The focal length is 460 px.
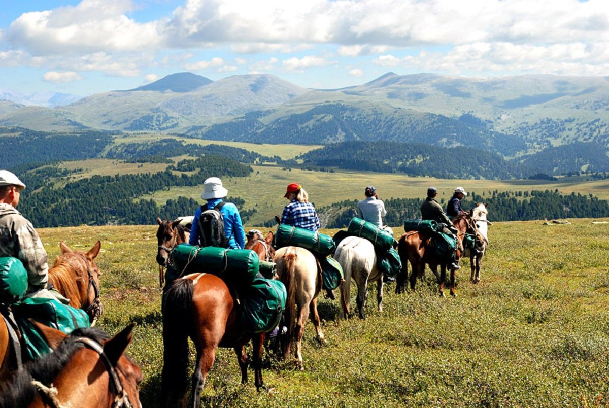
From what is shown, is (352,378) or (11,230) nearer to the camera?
(11,230)

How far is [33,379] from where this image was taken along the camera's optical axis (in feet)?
12.3

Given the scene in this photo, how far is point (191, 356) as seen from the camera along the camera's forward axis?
10898 mm

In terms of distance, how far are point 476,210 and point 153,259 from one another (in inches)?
727

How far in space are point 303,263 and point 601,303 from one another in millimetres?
11545

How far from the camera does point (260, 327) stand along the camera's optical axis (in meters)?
8.53

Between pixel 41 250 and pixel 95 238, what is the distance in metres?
42.7

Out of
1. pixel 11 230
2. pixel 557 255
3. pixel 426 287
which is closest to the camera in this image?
pixel 11 230

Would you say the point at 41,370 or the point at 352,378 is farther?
the point at 352,378

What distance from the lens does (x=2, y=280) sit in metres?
4.95

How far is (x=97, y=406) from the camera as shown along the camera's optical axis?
391cm

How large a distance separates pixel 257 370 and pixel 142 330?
15.6 feet

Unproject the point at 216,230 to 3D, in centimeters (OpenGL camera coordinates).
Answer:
(-172, -52, -897)

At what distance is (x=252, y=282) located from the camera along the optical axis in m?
8.68

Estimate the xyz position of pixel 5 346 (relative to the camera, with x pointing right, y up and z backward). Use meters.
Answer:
(-3.22, -1.54, -4.90)

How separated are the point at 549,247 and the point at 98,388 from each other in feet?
98.6

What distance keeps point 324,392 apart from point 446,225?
10825mm

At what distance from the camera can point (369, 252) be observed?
15.1 m

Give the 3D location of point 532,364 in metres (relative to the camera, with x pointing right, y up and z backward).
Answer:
(4.89, -3.44, -9.78)

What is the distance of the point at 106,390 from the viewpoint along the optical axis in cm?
399

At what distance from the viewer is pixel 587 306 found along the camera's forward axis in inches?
617

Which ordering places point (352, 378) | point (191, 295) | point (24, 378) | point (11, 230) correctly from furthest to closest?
point (352, 378) → point (191, 295) → point (11, 230) → point (24, 378)

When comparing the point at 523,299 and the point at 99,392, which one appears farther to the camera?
the point at 523,299
